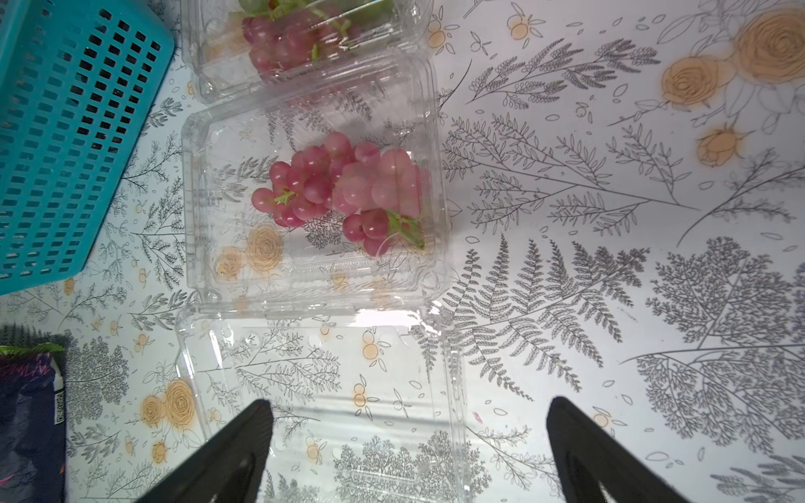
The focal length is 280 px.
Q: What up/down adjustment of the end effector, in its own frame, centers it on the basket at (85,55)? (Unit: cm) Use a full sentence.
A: For the arm to point straight at the basket at (85,55), its up/down shift in the gripper's own frame is 12 cm up.
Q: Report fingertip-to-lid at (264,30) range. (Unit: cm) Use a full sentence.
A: The straight-line distance between the gripper tips and the lid at (264,30) is 25 cm.
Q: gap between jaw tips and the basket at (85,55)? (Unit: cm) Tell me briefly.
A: Straight-line range from the fingertips to the basket: 37 cm.
